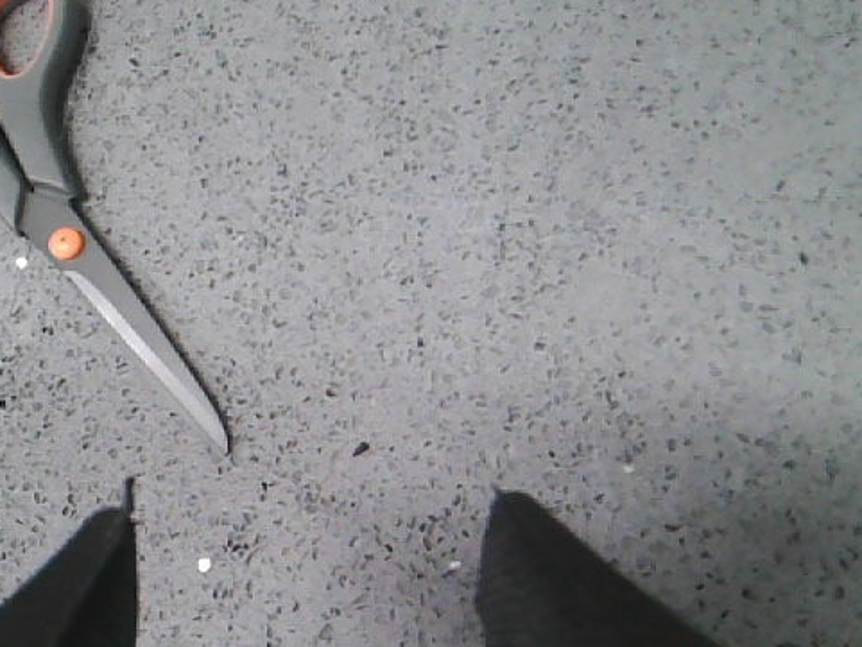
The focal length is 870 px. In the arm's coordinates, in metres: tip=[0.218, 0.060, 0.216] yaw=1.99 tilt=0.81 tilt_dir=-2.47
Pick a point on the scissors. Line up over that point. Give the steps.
Scissors: at (6, 149)
Where the gripper would land: (429, 628)
Offset right in the picture ≈ -0.118 m
Offset up in the picture ≈ 0.147 m
Picture right, in the arm's axes = (cos(yaw), sin(yaw)) = (cos(1.99), sin(1.99)) = (-0.407, 0.913)
Picture up, in the arm's axes = (-sin(yaw), cos(yaw)) = (-0.913, -0.407)
Move = offset right · picture right + offset up · picture up = -0.118 · (-0.407, 0.913) + 0.147 · (-0.913, -0.407) = (-0.086, -0.168) m
New position = tip + move = (0.218, 0.060) + (-0.086, -0.168) = (0.132, -0.108) m
Distance to move = √((-0.086)² + (-0.168)²) = 0.189 m
Lined up before the move (within 0.02 m)? 0.189 ≥ 0.02, so no
